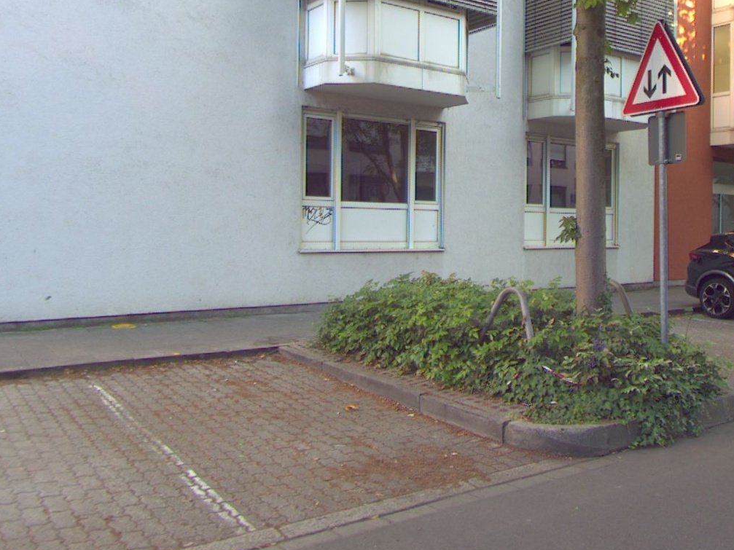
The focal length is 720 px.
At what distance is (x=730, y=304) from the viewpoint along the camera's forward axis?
12.7m

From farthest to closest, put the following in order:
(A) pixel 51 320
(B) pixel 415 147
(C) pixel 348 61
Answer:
(B) pixel 415 147 → (C) pixel 348 61 → (A) pixel 51 320

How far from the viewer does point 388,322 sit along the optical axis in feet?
23.4

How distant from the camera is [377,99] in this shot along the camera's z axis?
11.5 meters

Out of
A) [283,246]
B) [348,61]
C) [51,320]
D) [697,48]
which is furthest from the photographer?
[283,246]

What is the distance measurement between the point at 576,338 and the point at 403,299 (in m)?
1.79

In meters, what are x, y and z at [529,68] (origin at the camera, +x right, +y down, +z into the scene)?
(3.06, -3.72, 13.03)

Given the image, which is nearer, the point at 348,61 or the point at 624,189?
the point at 348,61

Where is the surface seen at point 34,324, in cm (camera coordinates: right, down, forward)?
(-400, 56, 912)

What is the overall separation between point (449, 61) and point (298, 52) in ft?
7.57

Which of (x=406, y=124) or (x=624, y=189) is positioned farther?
(x=624, y=189)

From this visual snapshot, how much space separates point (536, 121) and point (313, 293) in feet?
18.4

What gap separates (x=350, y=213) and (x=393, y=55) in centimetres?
256

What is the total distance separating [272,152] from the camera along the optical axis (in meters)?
10.6

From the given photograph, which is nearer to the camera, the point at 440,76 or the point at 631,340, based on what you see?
the point at 631,340

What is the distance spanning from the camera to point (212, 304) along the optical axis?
10.3m

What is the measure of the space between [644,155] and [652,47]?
88cm

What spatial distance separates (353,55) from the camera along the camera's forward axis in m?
10.1

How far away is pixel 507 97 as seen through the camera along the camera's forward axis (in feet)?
42.7

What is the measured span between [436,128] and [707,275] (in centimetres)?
532

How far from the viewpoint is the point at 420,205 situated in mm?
12261

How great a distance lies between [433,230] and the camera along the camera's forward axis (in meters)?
12.4

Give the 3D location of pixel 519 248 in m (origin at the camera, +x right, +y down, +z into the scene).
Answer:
(2.90, -0.48, 13.43)
